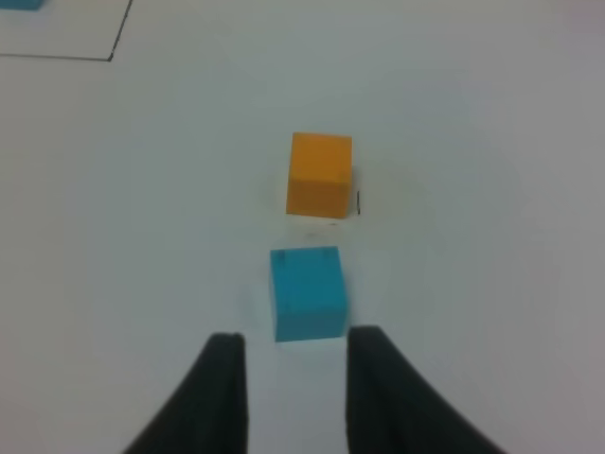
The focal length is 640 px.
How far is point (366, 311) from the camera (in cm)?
39.1
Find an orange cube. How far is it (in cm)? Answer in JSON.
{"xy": [320, 177], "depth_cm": 40.3}
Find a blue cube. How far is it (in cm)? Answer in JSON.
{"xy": [307, 283], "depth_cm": 36.0}
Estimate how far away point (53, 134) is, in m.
0.470
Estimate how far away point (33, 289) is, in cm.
39.1
